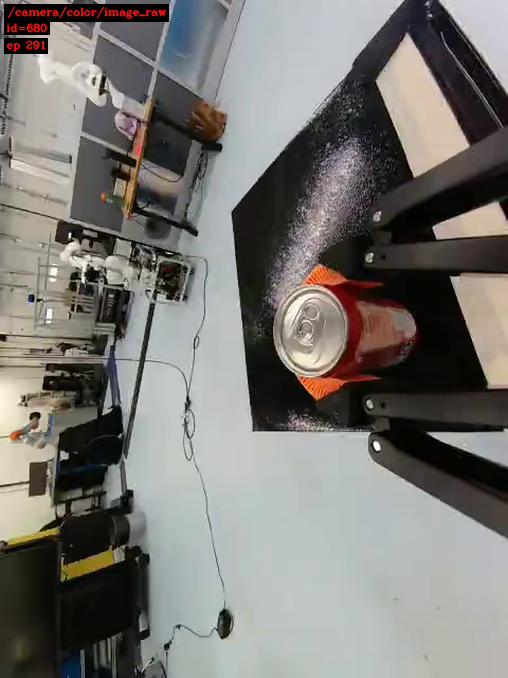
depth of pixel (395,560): 93 centimetres
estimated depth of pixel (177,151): 291 centimetres
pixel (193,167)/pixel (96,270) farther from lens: Pixel (193,167)
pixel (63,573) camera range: 317 centimetres
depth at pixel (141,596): 321 centimetres
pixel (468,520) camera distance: 78 centimetres
